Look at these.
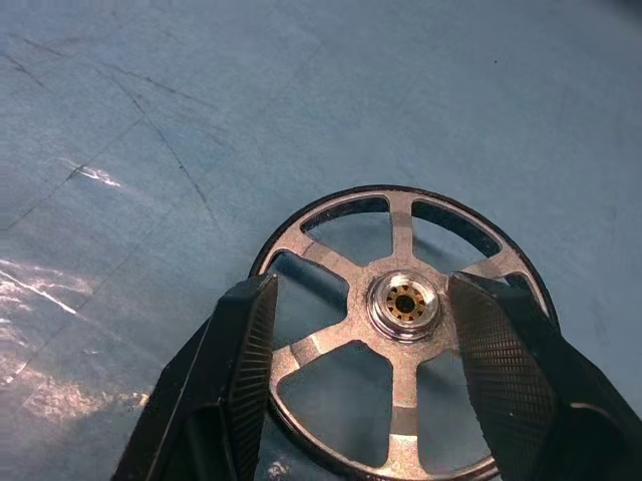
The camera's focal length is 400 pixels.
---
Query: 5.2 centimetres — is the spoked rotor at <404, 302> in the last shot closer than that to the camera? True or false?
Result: False
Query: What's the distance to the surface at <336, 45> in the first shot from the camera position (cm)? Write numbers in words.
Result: Twenty centimetres
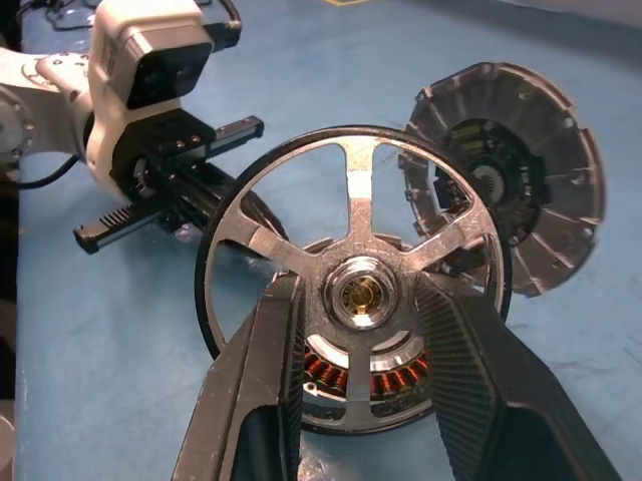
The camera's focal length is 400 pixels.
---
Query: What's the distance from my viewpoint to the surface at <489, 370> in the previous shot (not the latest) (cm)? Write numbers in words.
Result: Eight centimetres
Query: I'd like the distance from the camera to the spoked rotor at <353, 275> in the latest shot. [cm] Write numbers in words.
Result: Ten centimetres
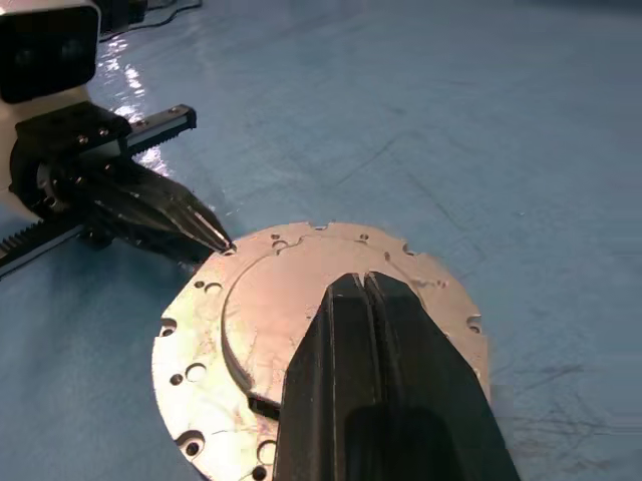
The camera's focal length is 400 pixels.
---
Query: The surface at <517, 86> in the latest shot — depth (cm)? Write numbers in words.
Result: Twenty-eight centimetres
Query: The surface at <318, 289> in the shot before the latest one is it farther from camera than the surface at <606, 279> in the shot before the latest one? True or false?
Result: False
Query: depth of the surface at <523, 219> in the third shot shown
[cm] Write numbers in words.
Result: Nineteen centimetres
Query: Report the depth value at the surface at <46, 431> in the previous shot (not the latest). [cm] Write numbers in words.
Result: Seventeen centimetres
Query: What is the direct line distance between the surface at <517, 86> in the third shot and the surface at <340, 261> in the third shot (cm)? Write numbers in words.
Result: Twenty-five centimetres
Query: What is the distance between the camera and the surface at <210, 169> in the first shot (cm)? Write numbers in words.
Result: Fourteen centimetres
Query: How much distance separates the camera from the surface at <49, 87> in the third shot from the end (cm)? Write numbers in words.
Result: Fourteen centimetres
